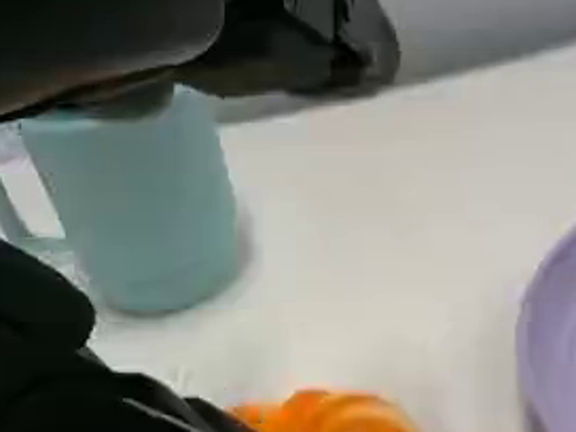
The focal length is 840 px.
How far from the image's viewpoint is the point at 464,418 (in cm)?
27.3

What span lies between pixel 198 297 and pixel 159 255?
29 mm

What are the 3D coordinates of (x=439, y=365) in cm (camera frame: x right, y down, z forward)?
(5.3, 5.3, 29.5)

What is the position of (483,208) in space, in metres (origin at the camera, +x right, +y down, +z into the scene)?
(0.084, -0.003, 0.367)

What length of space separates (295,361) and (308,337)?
13 millimetres

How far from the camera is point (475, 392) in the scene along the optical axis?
0.921ft

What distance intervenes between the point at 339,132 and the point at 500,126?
0.083 meters

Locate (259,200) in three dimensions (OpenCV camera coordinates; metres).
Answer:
(-0.015, -0.007, 0.412)

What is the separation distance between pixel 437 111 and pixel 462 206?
0.094 metres

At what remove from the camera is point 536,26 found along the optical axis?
510mm

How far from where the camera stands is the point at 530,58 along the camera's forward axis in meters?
0.477

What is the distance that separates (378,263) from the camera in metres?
0.350

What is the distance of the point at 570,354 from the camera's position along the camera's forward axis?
10.69 inches

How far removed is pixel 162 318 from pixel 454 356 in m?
0.123

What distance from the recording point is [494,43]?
0.512 meters

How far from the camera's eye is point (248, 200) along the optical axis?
0.414 m

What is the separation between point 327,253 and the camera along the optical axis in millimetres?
363
